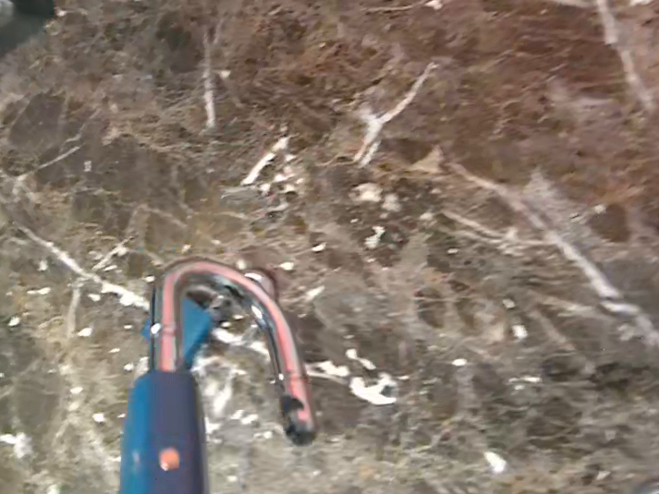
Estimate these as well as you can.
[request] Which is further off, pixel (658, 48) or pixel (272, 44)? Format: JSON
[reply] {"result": "pixel (272, 44)"}
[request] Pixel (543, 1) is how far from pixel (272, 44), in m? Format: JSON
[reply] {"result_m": 0.162}
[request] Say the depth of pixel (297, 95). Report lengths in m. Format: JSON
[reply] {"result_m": 0.409}
